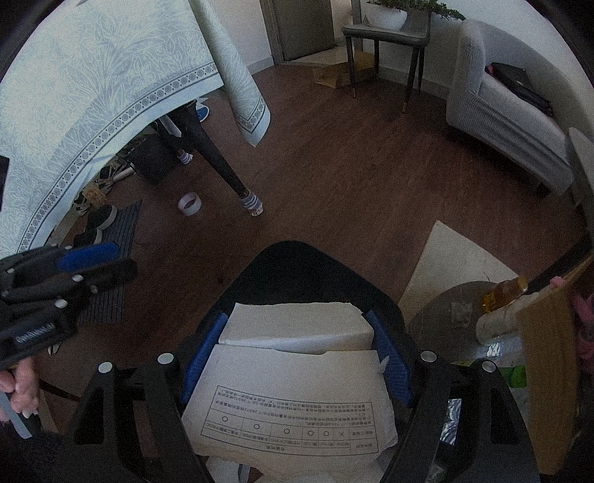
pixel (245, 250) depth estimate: 64.8cm.
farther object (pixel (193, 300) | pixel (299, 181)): Pixel (299, 181).
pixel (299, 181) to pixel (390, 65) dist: 119.7cm.
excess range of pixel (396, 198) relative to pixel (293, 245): 35.2cm.
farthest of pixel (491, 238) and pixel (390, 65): Pixel (390, 65).
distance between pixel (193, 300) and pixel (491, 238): 95.2cm.
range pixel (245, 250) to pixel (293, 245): 36.8cm.
